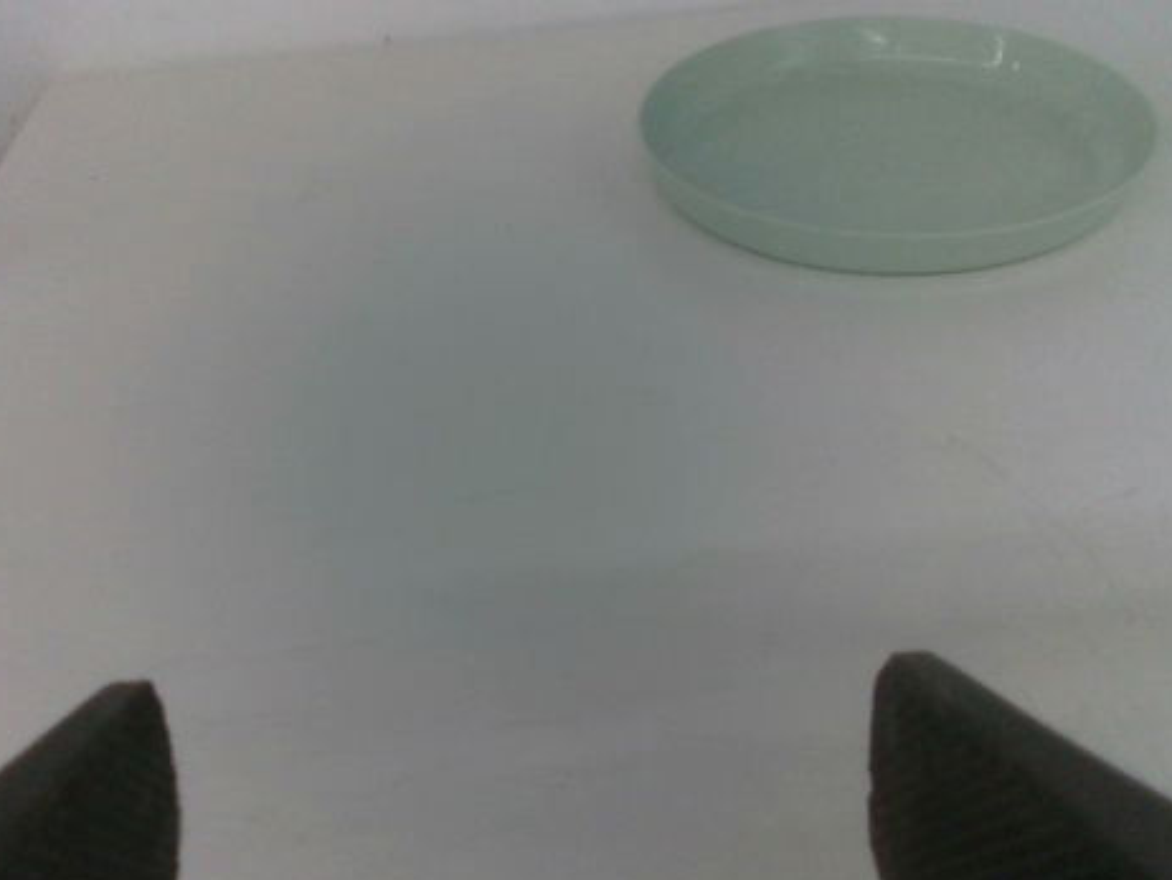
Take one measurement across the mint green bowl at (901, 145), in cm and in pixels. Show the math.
Physical size ≈ 18.0 cm
Opposite edges: (645, 145), (1152, 145)
Apparent size = 1152 - 645 = 507 px
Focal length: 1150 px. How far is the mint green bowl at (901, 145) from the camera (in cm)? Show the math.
Depth = focal length * physical size / apparent size = 1150 * 18.0 / 507 = 40.8 cm
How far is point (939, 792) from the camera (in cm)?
10.2
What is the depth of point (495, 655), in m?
0.273
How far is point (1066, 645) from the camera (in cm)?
25.8
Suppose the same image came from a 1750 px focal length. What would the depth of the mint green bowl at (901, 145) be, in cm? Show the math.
Depth = focal length * physical size / apparent size = 1750 * 18.0 / 507 = 62.1 cm
